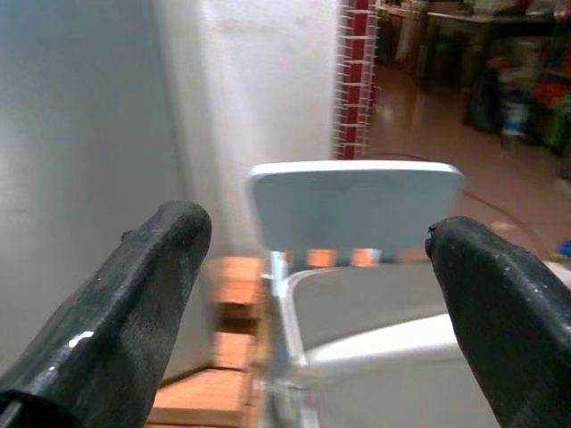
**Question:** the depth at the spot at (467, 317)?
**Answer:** 8.3 centimetres.

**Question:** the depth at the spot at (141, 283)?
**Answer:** 6.5 centimetres.

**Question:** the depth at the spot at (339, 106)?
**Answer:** 84.5 centimetres.

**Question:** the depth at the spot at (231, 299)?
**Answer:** 88.5 centimetres.

